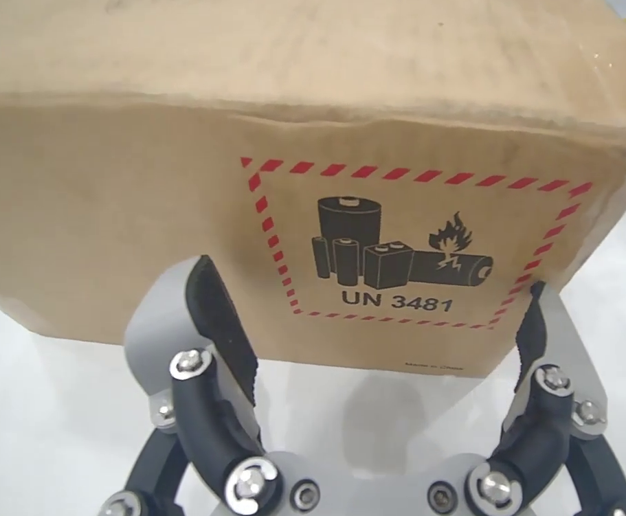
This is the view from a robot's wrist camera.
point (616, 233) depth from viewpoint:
26 cm
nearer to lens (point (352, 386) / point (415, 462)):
point (415, 462)
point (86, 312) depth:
20 cm
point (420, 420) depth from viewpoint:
18 cm
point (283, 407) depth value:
19 cm
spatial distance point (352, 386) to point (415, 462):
5 cm
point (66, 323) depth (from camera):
22 cm
